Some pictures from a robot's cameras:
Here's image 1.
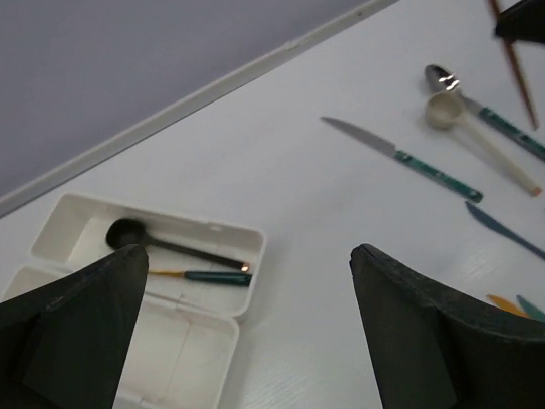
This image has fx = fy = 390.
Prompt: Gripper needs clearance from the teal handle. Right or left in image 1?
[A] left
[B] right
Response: A

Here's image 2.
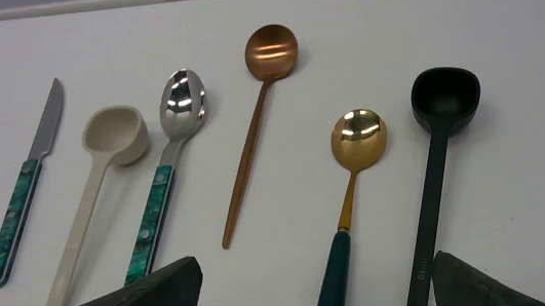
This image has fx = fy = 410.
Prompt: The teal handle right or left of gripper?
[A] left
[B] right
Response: A

